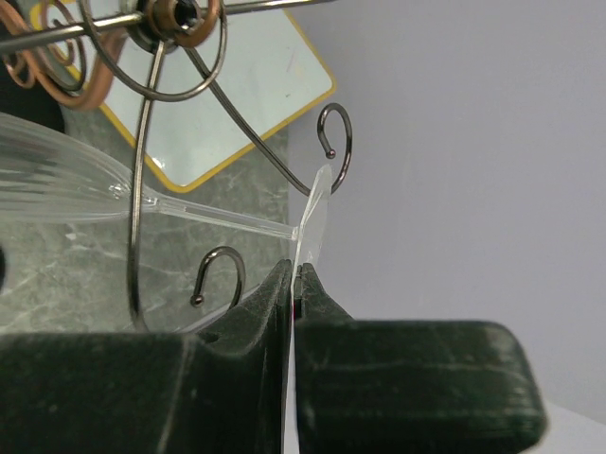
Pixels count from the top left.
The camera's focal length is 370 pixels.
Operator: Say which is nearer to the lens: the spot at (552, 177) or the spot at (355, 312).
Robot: the spot at (552, 177)
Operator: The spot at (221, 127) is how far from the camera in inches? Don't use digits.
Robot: sixteen inches
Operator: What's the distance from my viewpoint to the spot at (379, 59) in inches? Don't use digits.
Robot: twenty-one inches
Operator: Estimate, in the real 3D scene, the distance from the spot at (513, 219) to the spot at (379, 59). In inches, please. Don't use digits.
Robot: twelve inches
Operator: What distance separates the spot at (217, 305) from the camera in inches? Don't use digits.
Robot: twenty-five inches
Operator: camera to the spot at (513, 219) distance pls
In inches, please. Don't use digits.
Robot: nineteen inches
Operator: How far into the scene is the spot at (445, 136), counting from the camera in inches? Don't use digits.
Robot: twenty inches
